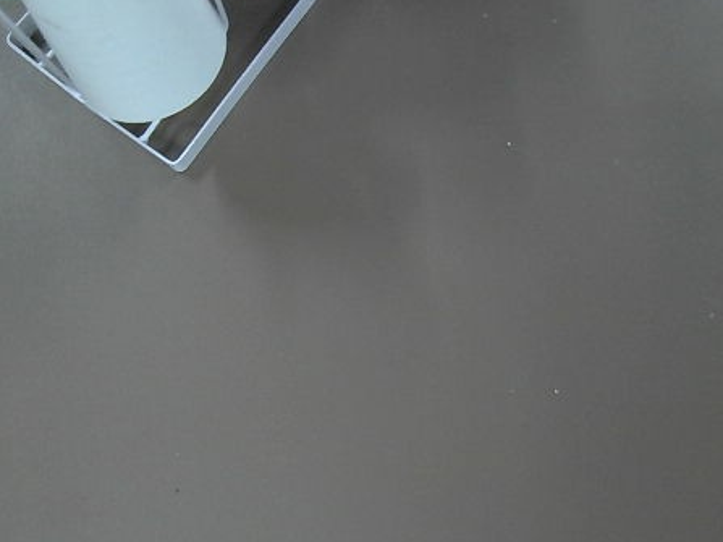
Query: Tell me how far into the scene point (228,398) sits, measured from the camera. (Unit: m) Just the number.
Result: 0.416
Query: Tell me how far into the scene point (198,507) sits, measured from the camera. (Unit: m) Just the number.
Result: 0.406
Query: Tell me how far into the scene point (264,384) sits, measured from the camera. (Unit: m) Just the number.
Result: 0.416
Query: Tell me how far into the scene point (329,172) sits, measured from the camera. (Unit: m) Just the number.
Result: 0.436
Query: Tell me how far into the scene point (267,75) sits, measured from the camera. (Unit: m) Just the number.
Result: 0.449
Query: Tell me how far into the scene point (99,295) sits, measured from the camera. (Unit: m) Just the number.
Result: 0.431
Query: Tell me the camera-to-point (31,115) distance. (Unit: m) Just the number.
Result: 0.454
